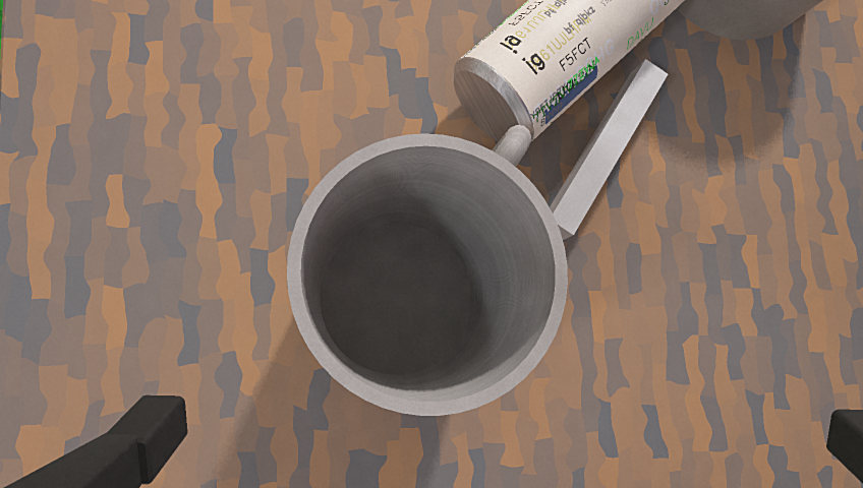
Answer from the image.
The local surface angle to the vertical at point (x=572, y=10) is 79°.
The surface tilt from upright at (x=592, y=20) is 79°.
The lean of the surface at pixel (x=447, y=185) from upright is 3°.
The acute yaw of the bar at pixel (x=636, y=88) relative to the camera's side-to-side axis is 58°.
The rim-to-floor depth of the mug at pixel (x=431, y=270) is 0.108 m.
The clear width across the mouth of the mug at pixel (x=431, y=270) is 0.086 m.
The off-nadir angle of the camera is 13°.
